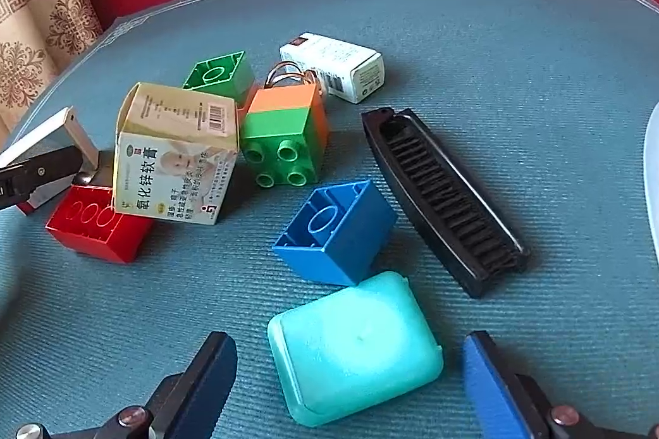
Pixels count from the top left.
[request] In the image, should the black comb move up or down to reach the turquoise case near (349, 350)?
[reply] Down.
[request] To put the black comb where the blue brick near (331, 241) is, should it go right or left in the photo?
[reply] Left.
[request] Is the turquoise case near (349, 350) too wide to fit in a gripper that opens to 0.75 in? Return a boolean.
[reply] True
[request] Determine whether the turquoise case near (349, 350) is down or up from the blue brick near (331, 241) in the image.
[reply] Down.
